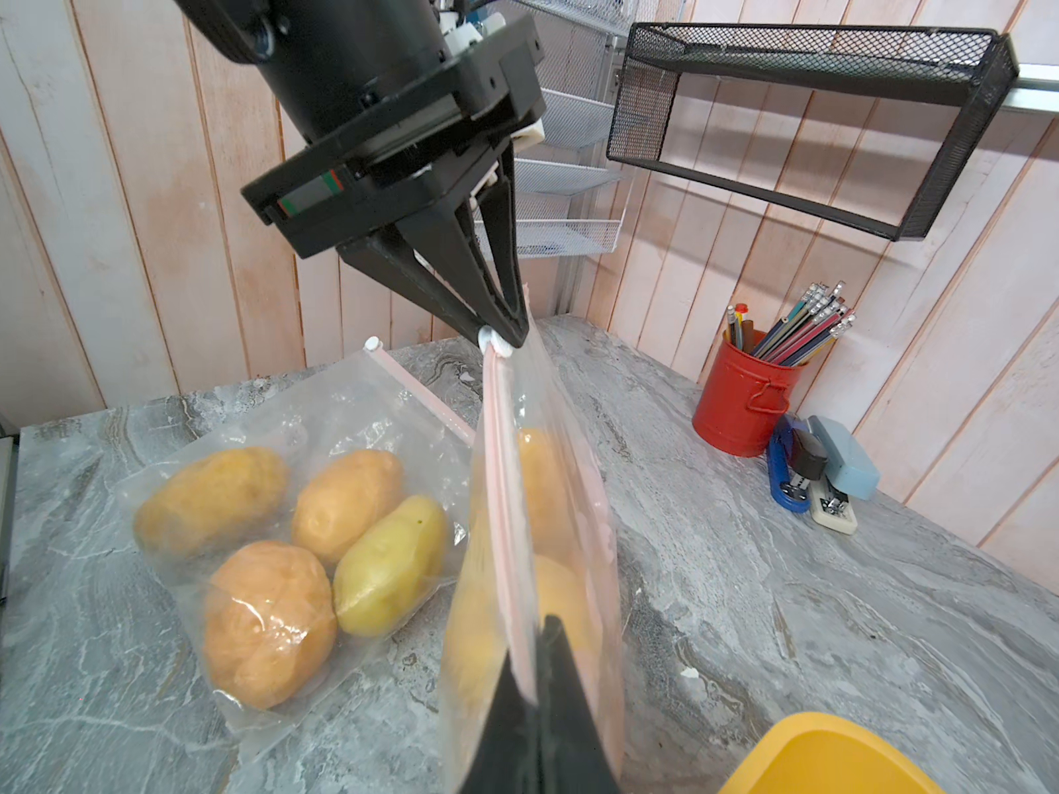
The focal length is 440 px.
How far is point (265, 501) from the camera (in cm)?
31.5
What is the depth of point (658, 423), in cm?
56.9
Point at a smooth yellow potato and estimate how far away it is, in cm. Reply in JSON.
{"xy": [229, 489], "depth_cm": 30.4}
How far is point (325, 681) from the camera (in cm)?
26.8
